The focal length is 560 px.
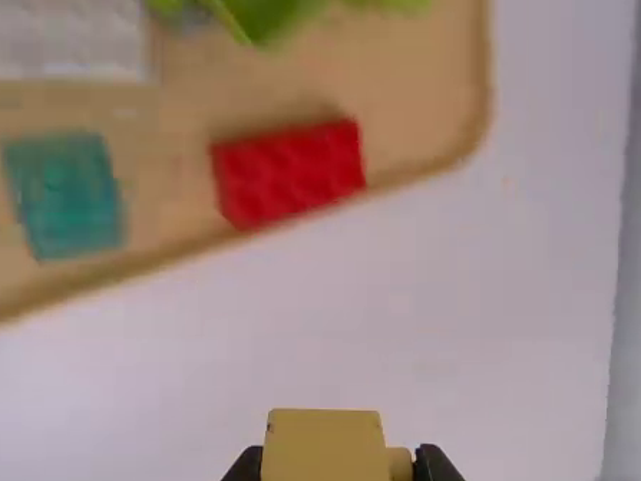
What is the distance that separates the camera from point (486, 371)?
1.203ft

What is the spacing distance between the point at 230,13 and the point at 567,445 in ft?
1.382

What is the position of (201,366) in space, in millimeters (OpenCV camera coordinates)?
(-57, 60, 265)

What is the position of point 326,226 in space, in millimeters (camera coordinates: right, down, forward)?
(3, -7, 278)

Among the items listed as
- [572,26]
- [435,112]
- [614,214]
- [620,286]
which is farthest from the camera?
[620,286]

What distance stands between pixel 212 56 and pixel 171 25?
0.019m

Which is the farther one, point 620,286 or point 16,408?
point 620,286

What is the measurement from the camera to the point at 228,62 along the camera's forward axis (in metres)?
0.232

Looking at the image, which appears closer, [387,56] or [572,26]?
[387,56]

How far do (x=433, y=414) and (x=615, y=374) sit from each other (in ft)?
0.691

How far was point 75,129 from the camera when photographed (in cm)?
21.2

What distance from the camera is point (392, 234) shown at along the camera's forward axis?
0.981 feet

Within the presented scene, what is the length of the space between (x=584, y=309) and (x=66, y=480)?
0.349 metres

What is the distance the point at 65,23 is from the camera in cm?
19.3

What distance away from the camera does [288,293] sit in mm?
278

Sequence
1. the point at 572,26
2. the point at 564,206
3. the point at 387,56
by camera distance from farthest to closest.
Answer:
the point at 564,206 → the point at 572,26 → the point at 387,56

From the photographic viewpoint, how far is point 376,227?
293mm

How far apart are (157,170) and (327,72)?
87mm

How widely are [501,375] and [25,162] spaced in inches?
12.23

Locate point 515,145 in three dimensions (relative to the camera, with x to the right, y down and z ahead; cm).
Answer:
(11.3, -5.4, 32.5)

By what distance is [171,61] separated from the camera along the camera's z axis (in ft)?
0.728

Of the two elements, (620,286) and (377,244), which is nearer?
(377,244)

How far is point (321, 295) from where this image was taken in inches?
11.32
